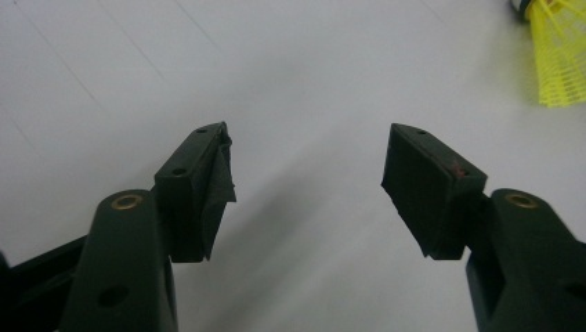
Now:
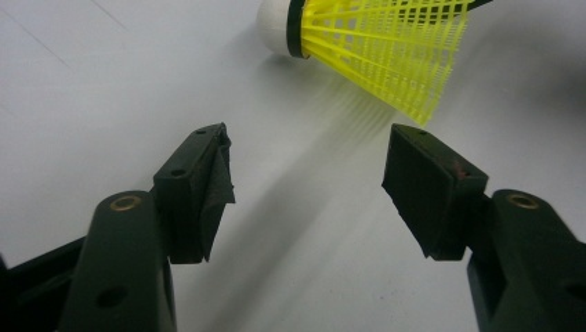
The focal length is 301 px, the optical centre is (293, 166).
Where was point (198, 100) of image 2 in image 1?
[277, 124]
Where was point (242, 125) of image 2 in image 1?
[316, 154]
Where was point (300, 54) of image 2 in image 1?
moved
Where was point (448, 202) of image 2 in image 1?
on the gripper
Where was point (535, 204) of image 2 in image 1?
on the gripper
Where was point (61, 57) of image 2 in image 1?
[158, 68]
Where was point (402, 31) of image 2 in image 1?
moved
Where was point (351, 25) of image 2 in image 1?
moved
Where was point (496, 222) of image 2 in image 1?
on the gripper
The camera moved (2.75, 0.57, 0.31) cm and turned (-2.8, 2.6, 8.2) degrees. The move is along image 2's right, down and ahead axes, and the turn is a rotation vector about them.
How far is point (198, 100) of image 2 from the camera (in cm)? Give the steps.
Same point in image 1: (277, 124)
Lens distortion: small
Without the rotation = (277, 124) rotated by (2.8, -2.6, -8.2) degrees = (256, 112)
Disparity in x = 256 − 198 = 58 px
Pixels from centre = 256 − 293 = -37 px
Depth = (focal length × move right − pixels from centre × move ahead) / disparity = (301 × 2.75 − (-37) × 0.31) / 58 = (827.75 − (-11.47)) / 58 = 839.22 / 58 = 14.5 cm
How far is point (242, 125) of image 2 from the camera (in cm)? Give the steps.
Same point in image 1: (316, 154)
Lens distortion: small
Without the rotation = (316, 154) rotated by (2.8, -2.6, -8.2) degrees = (299, 137)
Disparity in x = 299 − 242 = 57 px
Pixels from centre = 299 − 293 = 6 px
Depth = (focal length × move right − pixels from centre × move ahead) / disparity = (301 × 2.75 − 6 × 0.31) / 57 = (827.75 − 1.86) / 57 = 825.89 / 57 = 14.5 cm
